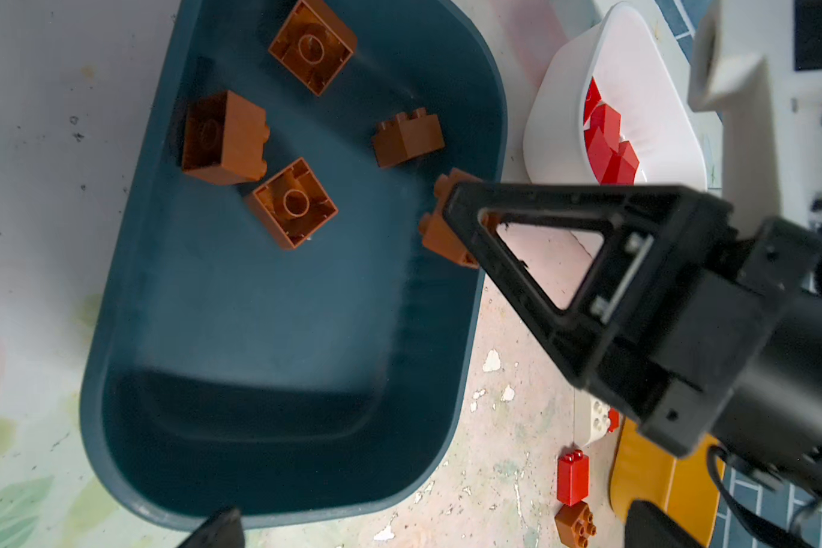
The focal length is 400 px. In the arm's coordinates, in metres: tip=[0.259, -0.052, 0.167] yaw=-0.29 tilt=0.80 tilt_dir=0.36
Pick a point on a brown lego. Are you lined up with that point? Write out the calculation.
Brown lego: at (314, 45)
Going straight down, the gripper lands at: (242, 387)
Gap right in the image ≈ 0.030 m
Gap up in the image ≈ 0.169 m
Image right, in the arm's axes = (cos(yaw), sin(yaw)) = (cos(-0.29), sin(-0.29)) = (0.958, -0.286)
Image up, in the arm's axes = (-sin(yaw), cos(yaw)) = (0.286, 0.958)
Move = gap right * image right + gap up * image up = 0.030 * (0.958, -0.286) + 0.169 * (0.286, 0.958) = (0.077, 0.153) m
Goal = tip + move = (0.259, -0.052) + (0.077, 0.153) = (0.336, 0.101) m
Length of the move = sqrt(0.077^2 + 0.153^2) = 0.171 m
Lined up (within 0.02 m)? 0.171 >= 0.02, so no
